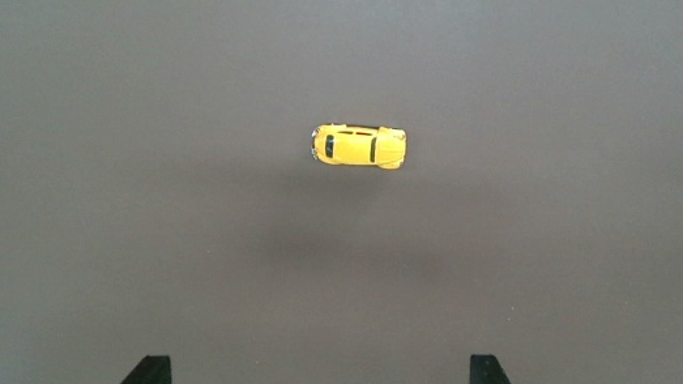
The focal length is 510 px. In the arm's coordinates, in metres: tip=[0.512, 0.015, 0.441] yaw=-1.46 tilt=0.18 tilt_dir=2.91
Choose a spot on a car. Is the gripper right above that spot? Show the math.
Car: pixel (340, 145)
Spot straight below the gripper: (367, 130)
Error right in the picture ≈ -0.031 m
Error up in the picture ≈ -0.016 m
Picture right, in the arm's axes = (cos(yaw), sin(yaw)) = (cos(-1.46), sin(-1.46)) = (0.111, -0.994)
Picture up, in the arm's axes = (-sin(yaw), cos(yaw)) = (0.994, 0.111)
Move = error right × picture right + error up × picture up = -0.031 × (0.111, -0.994) + (-0.016) × (0.994, 0.111) = (-0.019, 0.029) m
New position = tip + move = (0.512, 0.015) + (-0.019, 0.029) = (0.493, 0.044) m
Length of the move = √((-0.019)² + 0.029²) = 0.035 m
Lined up (within 0.02 m)? 0.035 ≥ 0.02, so no
